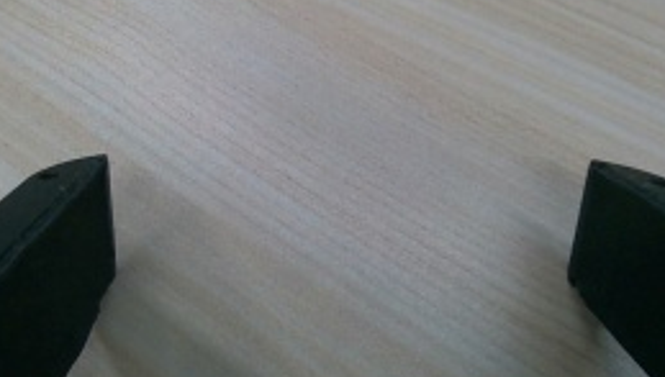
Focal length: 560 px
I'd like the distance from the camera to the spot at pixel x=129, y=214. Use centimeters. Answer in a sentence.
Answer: From the viewpoint of this photo, the spot at pixel x=129, y=214 is 10.8 centimeters away.
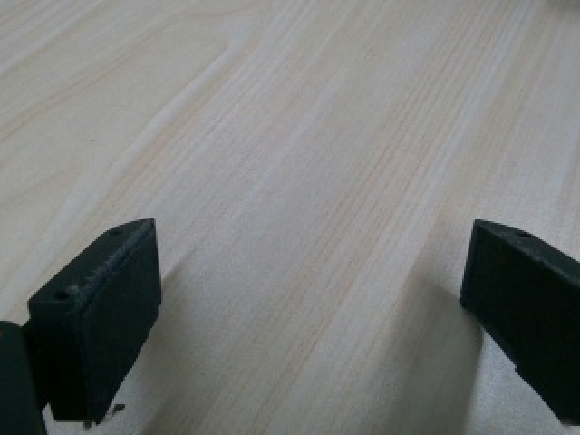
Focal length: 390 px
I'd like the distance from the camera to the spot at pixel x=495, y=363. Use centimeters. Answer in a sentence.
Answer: From the viewpoint of this photo, the spot at pixel x=495, y=363 is 9.7 centimeters away.
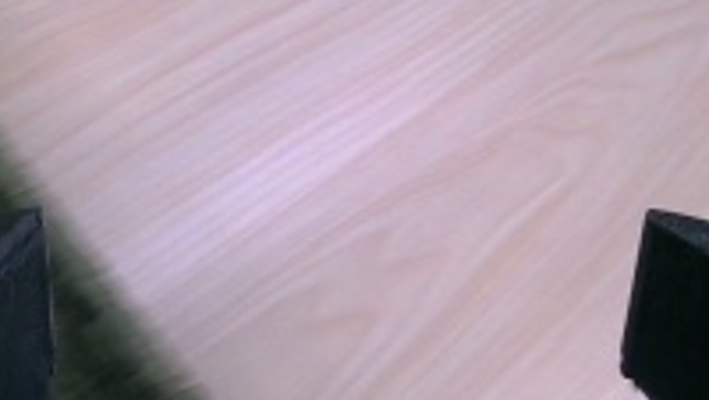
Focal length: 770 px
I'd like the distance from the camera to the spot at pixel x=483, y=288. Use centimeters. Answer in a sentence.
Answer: From the viewpoint of this photo, the spot at pixel x=483, y=288 is 31.0 centimeters away.
